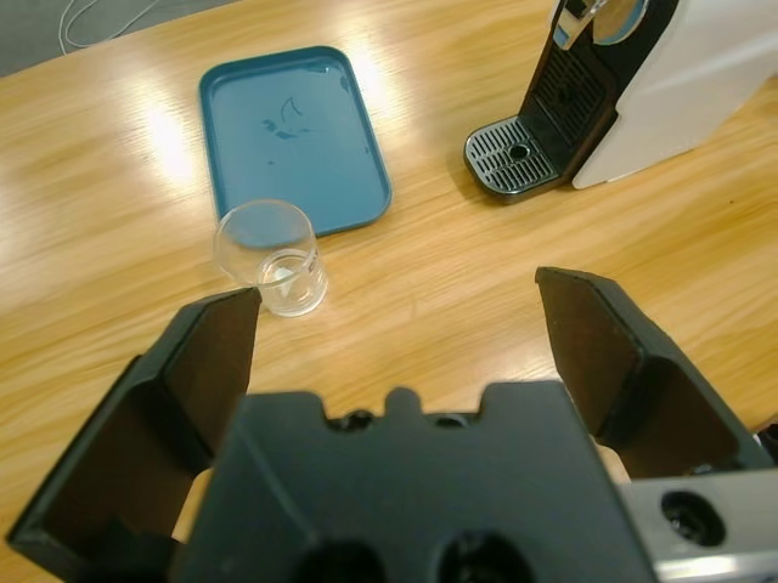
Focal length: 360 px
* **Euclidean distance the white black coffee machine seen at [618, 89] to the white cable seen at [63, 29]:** 225.8 cm
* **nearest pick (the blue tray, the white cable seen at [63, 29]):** The blue tray
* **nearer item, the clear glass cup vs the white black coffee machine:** The white black coffee machine
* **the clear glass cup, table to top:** 8.2 cm
